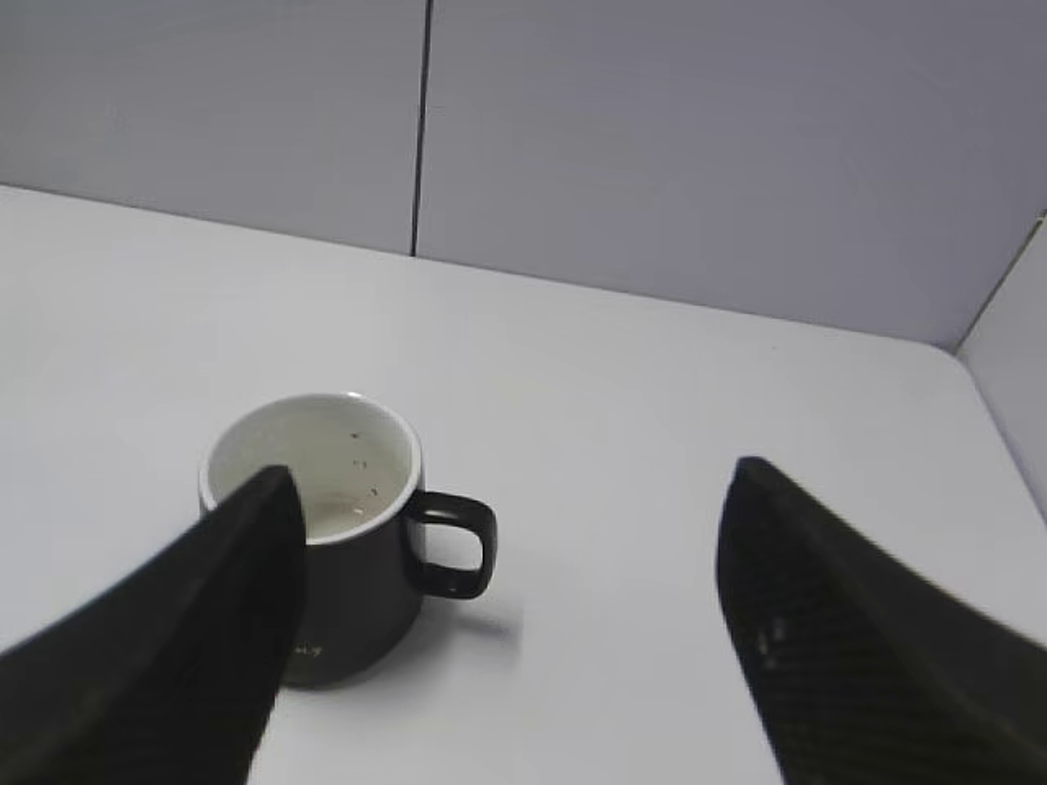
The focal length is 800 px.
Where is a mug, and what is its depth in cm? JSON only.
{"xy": [350, 450], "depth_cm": 34.2}
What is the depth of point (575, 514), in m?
0.397
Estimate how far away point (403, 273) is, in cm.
53.5
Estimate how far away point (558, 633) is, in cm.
34.6
